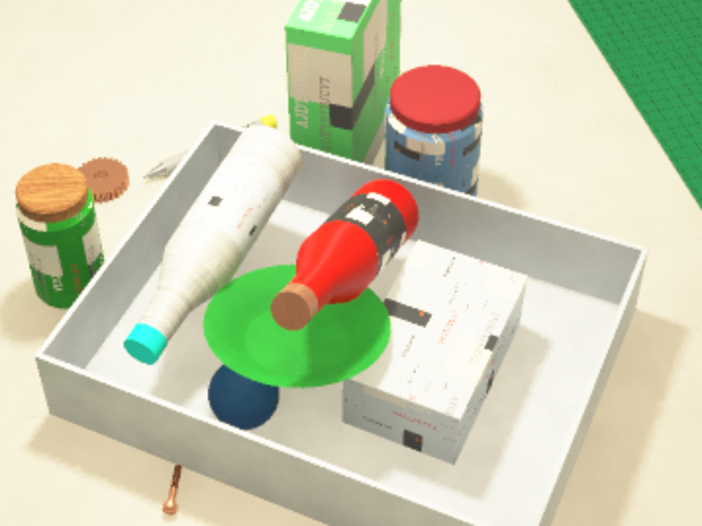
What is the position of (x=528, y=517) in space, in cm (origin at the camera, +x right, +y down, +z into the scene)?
(13.2, 18.9, 105.8)

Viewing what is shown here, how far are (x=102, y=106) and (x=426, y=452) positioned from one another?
51.9 centimetres

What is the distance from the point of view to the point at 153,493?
1.073 m

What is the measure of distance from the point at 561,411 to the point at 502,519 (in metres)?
0.113

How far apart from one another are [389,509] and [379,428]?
0.342 ft

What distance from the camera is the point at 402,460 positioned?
1.092 meters

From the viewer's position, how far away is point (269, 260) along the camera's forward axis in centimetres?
123.4

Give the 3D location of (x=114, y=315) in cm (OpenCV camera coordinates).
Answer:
(-20.1, 4.5, 117.3)

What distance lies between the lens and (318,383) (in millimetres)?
1034

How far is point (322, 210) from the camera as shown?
1.272 meters

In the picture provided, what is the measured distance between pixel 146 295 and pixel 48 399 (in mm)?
143

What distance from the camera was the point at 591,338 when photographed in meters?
1.174

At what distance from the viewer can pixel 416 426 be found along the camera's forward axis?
3.521 ft

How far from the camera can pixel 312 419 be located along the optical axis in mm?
1117

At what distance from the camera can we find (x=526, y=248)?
119.6 centimetres

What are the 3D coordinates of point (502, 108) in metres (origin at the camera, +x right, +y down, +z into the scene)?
(0.149, -0.152, 1.373)
